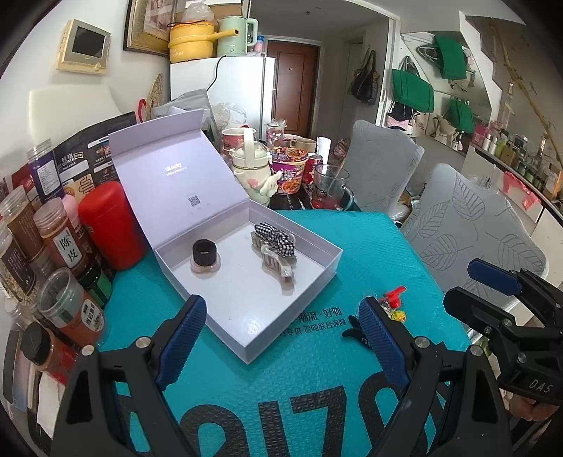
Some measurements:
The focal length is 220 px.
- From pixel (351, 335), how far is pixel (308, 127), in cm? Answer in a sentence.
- It's about 400.1 cm.
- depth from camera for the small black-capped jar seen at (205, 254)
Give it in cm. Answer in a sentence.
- The camera is 33.3 cm from the small black-capped jar seen at (205, 254).
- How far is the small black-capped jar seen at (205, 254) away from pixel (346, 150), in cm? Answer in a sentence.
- I'd say 234.0 cm.
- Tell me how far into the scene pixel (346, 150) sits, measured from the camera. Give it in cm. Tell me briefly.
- Approximately 224.7 cm.
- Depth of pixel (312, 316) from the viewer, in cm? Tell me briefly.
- Approximately 30.7 cm.
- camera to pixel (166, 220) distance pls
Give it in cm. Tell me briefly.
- Somewhere near 33.3 cm.
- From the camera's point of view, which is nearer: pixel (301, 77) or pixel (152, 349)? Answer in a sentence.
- It looks like pixel (152, 349) is nearer.
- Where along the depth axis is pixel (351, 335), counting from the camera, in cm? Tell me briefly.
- About 27.7 cm.
